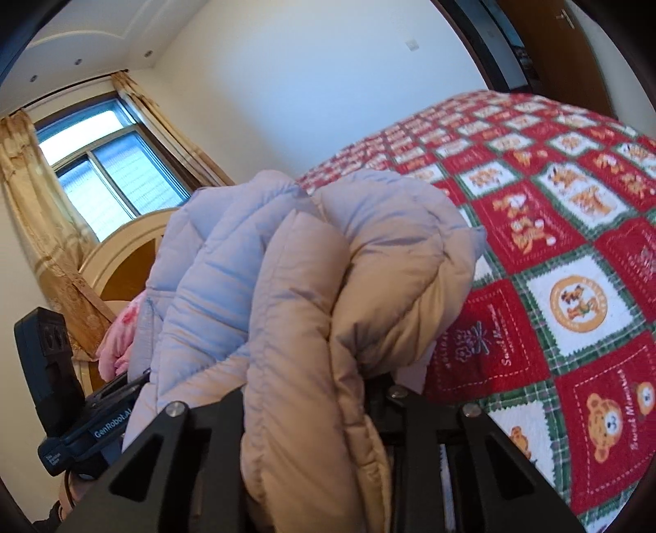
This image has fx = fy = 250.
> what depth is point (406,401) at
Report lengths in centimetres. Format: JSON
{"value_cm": 7.4}
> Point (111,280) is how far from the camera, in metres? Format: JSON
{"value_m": 1.052}
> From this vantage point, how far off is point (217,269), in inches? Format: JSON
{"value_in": 4.3}
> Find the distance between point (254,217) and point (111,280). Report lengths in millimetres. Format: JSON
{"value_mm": 1480}
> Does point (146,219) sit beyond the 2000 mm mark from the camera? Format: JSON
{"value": false}
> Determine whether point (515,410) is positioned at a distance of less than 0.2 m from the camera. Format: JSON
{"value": true}
